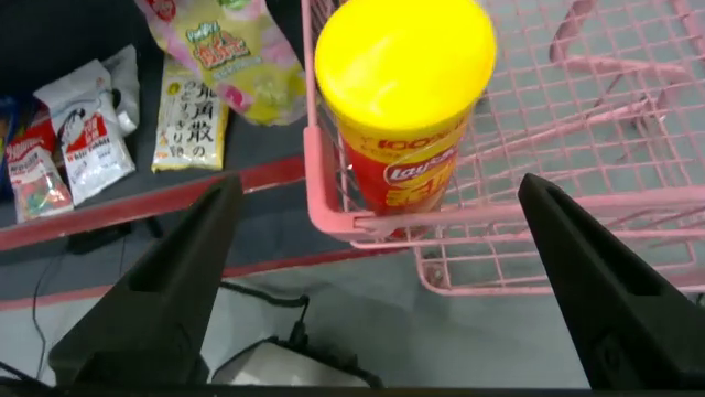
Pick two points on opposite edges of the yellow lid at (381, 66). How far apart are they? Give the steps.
True size ≈ 6.5 cm
Edges: (315, 66), (492, 66)
Size in pixels = 492 - 315 = 177 px
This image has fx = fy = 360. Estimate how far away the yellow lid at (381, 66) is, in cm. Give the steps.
Depth = focal length * true size / size in pixels = 360 * 6.5 / 177 = 13.2 cm
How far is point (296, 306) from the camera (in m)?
0.961
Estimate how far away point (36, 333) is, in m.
1.251
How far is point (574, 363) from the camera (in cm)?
75.1
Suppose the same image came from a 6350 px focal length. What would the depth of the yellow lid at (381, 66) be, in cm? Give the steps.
Depth = focal length * true size / size in pixels = 6350 * 6.5 / 177 = 233.2 cm
